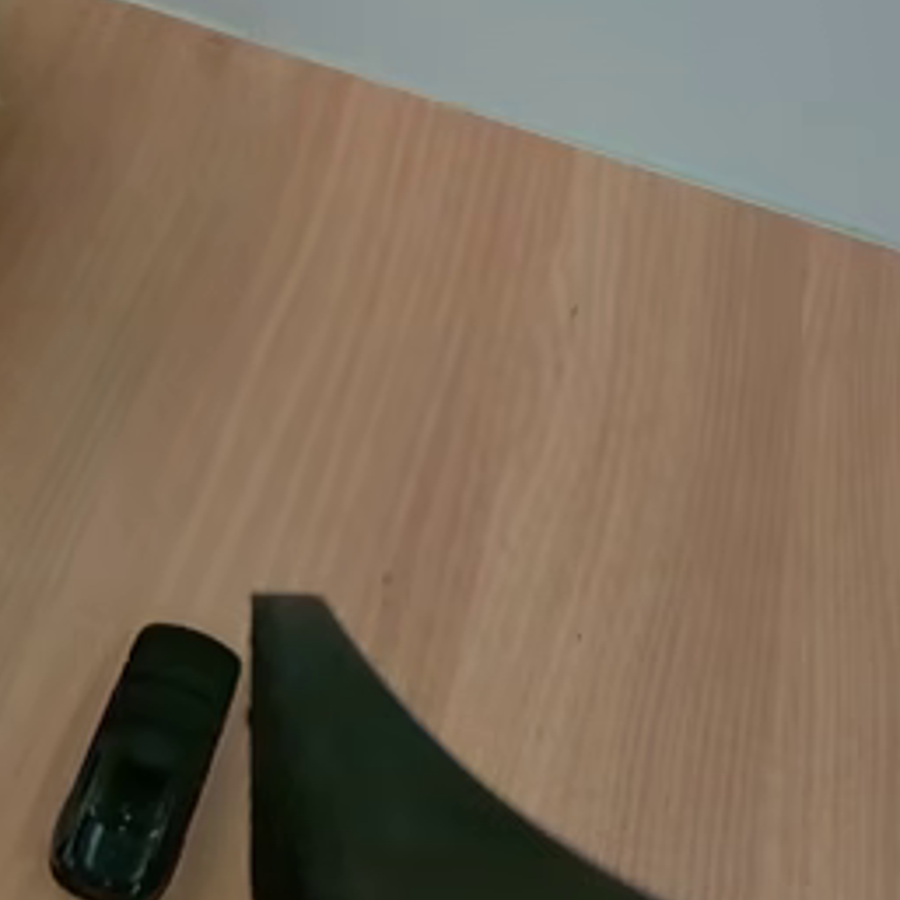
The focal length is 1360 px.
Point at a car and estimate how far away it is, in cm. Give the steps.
Location: (145, 761)
Edges: (89, 749), (202, 788)
Size in the image = √((202 − 89)² + (788 − 749)²) = 120 px
Actual size ≈ 2.7 cm
Depth = focal length × actual size / size in the image = 1360 × 2.7 / 120 = 30.6 cm
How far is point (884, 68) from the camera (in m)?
0.414
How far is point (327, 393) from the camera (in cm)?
39.4
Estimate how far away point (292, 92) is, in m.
0.465
